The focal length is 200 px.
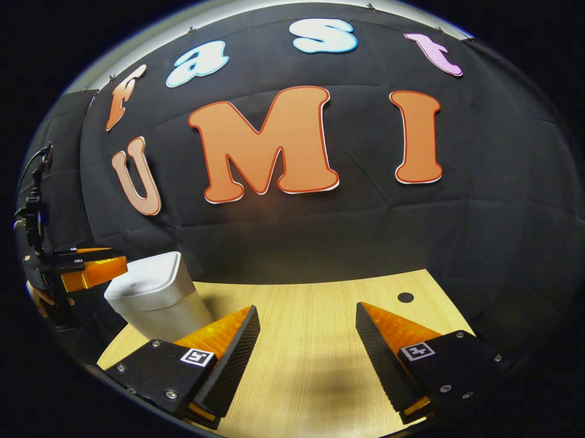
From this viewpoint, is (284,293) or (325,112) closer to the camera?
(325,112)

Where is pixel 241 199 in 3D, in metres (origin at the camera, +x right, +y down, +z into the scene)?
(-0.147, -0.065, 0.554)

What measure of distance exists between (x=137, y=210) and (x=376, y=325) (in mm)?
836

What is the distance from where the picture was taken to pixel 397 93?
1.197ft

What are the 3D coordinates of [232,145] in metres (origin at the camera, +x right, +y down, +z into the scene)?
(-0.164, -0.228, 0.485)

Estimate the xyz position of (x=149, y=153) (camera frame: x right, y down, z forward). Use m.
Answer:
(-0.487, -0.256, 0.504)

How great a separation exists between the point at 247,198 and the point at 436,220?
594 mm

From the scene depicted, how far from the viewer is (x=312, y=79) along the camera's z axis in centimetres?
38.3

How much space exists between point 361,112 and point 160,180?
25.64 inches

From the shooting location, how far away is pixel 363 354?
0.343 metres

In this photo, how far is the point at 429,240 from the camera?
549 millimetres

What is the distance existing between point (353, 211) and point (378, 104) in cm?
34.7

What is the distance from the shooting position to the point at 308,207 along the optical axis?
0.545 meters

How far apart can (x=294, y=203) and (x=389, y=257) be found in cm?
37.6

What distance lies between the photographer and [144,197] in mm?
560

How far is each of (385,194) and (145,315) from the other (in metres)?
0.704

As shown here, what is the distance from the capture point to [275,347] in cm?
41.0

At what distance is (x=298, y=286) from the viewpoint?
66.5 cm

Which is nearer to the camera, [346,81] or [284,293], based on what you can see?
[346,81]

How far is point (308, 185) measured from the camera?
515 mm
